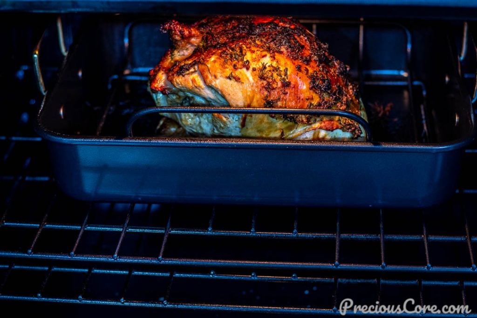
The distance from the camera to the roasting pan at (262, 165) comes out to 732 mm.
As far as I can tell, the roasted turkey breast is 758 mm from the camera.
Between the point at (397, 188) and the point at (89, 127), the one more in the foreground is the point at (397, 188).
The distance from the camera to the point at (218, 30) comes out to 816 mm.
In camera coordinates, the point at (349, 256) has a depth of 814 mm.
